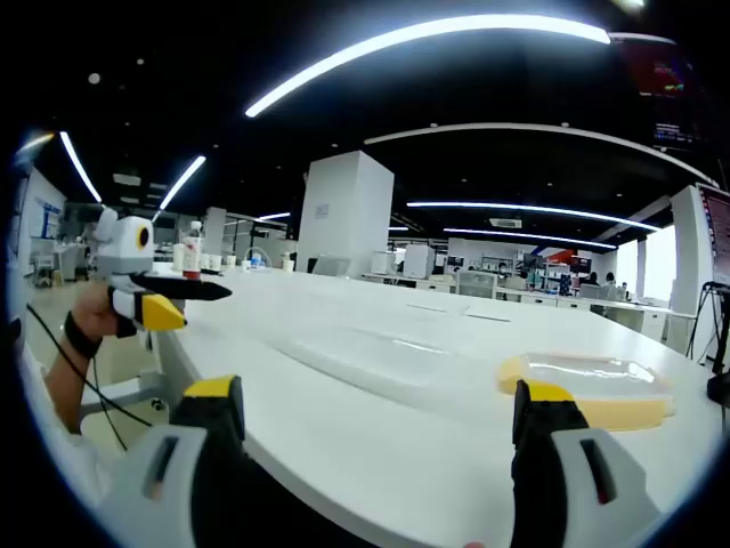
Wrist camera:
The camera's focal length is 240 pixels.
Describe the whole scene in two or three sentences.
A wide-angle view shows a long white table in a large open office, with gripper fingers tipped in yellow at the bottom edge. A shallow container with a pale orange rim sits on the right of the table, and a person's hand holds a white, black and yellow device on the left. Behind are a white pillar, desks and chairs under a dark ceiling with long strip lights.
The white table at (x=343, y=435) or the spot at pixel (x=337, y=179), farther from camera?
the spot at pixel (x=337, y=179)
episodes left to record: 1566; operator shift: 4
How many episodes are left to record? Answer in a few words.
1566 episodes
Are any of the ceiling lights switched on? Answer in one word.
Yes
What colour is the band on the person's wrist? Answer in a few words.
Black
